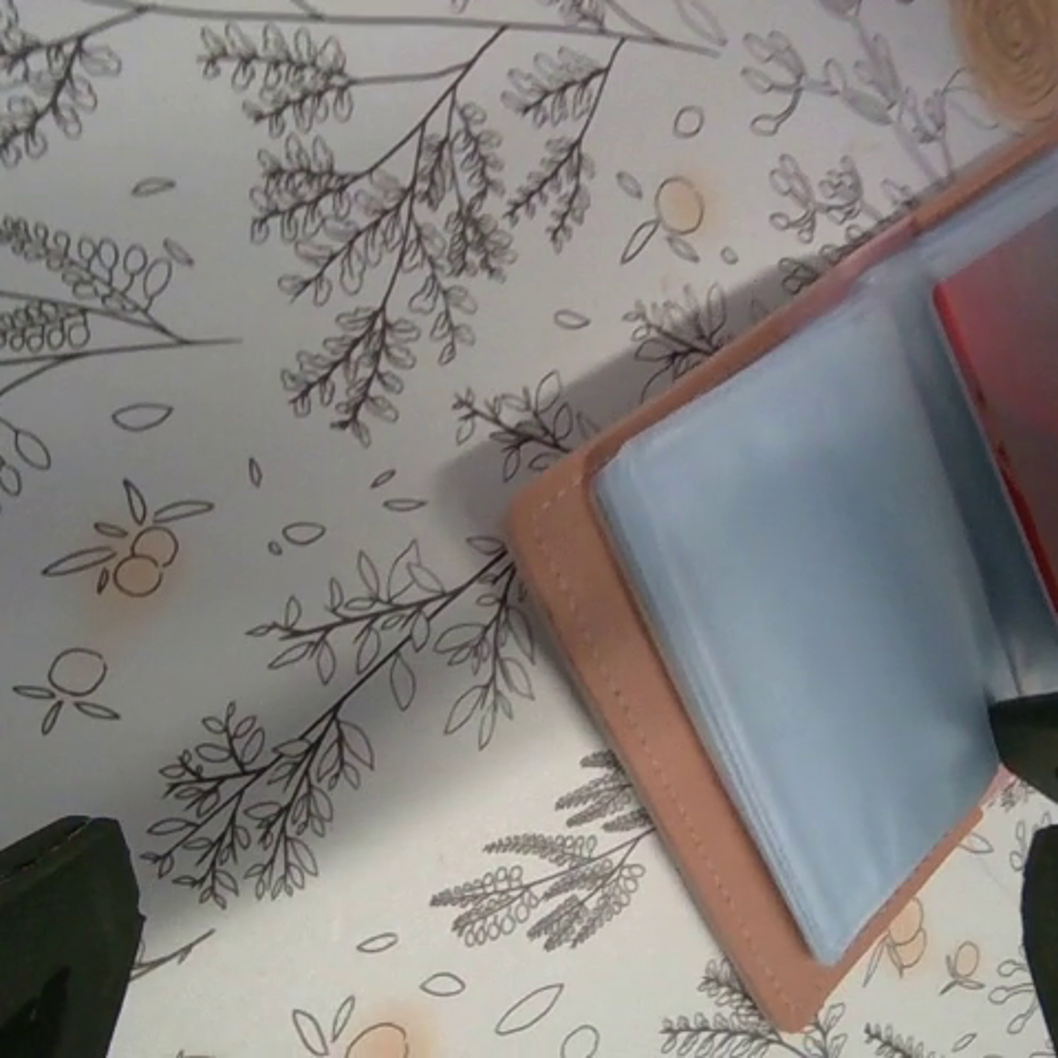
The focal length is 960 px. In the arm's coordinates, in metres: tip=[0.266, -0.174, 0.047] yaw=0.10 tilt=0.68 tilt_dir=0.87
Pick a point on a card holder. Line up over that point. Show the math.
Card holder: pixel (713, 772)
Spot straight below the gripper: (435, 783)
Error right in the image ~ 0.043 m
Error up in the image ~ -0.002 m
Image right, in the arm's axes = (cos(yaw), sin(yaw)) = (cos(0.10), sin(0.10)) = (0.995, 0.100)
Image up, in the arm's axes = (-sin(yaw), cos(yaw)) = (-0.100, 0.995)
Move = error right * image right + error up * image up = 0.043 * (0.995, 0.100) + (-0.002) * (-0.100, 0.995) = (0.043, 0.002) m
Target = tip + move = (0.266, -0.174) + (0.043, 0.002) = (0.309, -0.172) m
Length of the move = sqrt(0.043**2 + 0.002**2) = 0.043 m
Lined up already (within 0.02 m)? 0.043 >= 0.02, so no
